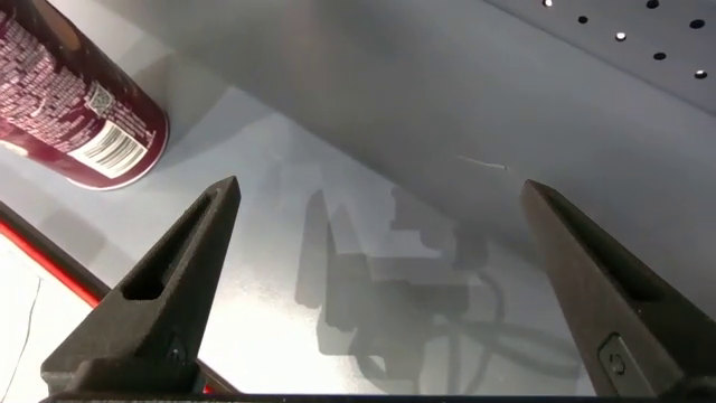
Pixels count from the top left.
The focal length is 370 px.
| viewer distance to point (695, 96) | 225mm |
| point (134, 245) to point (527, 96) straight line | 265mm |
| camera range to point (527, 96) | 242mm |
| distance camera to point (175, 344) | 77mm |
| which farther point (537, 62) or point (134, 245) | point (537, 62) |
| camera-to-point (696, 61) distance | 211mm |
